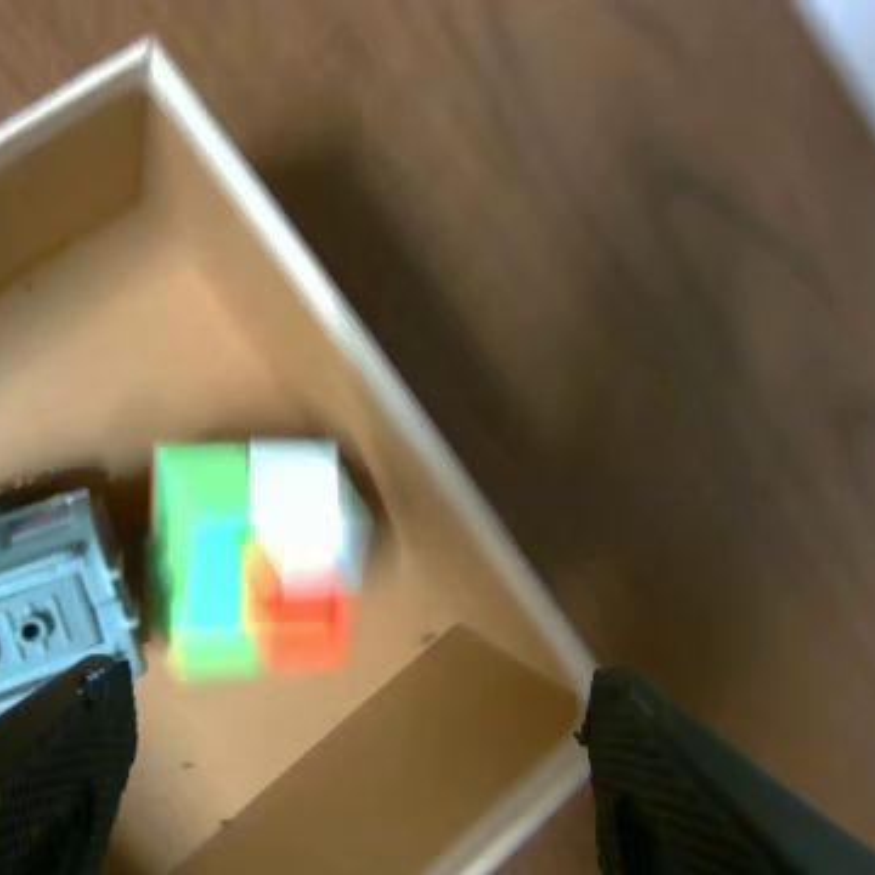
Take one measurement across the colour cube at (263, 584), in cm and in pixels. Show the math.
Actual size: about 6.2 cm
Endpoints: (255, 440), (268, 669)
Apparent size = sqrt((268 - 255)^2 + (669 - 440)^2) = 229 px
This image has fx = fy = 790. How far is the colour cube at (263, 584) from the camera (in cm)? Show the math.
Distance from the camera = focal length * actual size / apparent size = 790 * 6.2 / 229 = 21.4 cm
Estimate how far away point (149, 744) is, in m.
0.257
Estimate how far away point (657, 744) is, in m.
0.075
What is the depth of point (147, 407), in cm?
25.7
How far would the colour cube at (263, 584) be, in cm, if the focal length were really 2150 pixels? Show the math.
Distance from the camera = focal length * actual size / apparent size = 2150 * 6.2 / 229 = 58.2 cm
